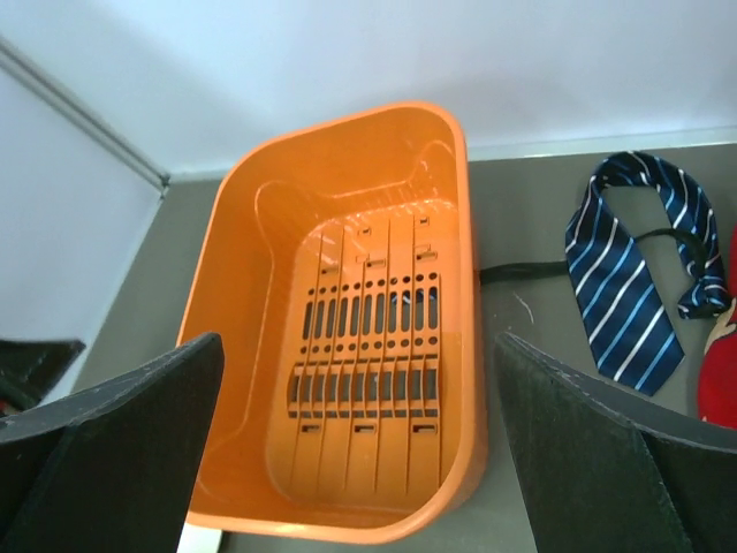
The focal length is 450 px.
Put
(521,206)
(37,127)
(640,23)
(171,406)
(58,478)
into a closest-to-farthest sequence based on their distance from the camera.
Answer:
(58,478), (171,406), (640,23), (521,206), (37,127)

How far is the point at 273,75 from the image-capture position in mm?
592

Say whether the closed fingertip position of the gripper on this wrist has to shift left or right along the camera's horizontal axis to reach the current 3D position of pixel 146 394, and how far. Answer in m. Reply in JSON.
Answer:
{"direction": "left", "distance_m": 0.044}

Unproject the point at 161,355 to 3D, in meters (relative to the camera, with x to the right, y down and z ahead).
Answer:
(-0.305, 0.111, 0.663)

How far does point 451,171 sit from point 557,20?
0.564 ft

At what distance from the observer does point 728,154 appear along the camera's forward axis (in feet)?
1.517

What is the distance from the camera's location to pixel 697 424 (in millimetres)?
79

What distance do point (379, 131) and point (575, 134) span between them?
0.822ft

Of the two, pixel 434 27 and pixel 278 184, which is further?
pixel 278 184

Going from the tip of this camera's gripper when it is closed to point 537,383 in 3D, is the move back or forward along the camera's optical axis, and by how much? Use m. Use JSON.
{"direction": "back", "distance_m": 0.037}

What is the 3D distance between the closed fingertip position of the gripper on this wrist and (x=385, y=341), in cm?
35.7

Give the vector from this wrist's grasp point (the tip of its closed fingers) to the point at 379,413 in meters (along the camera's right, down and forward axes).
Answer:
(0.015, 0.116, 0.314)

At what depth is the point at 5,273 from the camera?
68.5 cm

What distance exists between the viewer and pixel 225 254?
0.489 metres

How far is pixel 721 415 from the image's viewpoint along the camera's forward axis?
33.5 cm

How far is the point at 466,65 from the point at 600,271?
26.8 cm

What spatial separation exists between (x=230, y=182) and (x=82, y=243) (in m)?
0.451

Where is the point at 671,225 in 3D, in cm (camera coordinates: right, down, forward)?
(30.4, -5.5, 44.7)

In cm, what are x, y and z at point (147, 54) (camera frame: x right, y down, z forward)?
(-30.3, -31.0, 61.3)

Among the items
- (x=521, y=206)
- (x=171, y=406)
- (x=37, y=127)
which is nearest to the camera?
(x=171, y=406)

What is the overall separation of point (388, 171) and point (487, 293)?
7.05 inches

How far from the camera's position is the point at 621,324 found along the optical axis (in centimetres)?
42.4

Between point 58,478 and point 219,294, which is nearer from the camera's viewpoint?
point 58,478

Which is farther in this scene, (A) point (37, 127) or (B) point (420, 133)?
(A) point (37, 127)

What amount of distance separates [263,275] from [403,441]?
25.5 centimetres

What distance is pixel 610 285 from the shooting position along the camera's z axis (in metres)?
0.438

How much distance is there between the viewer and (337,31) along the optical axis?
1.657 feet
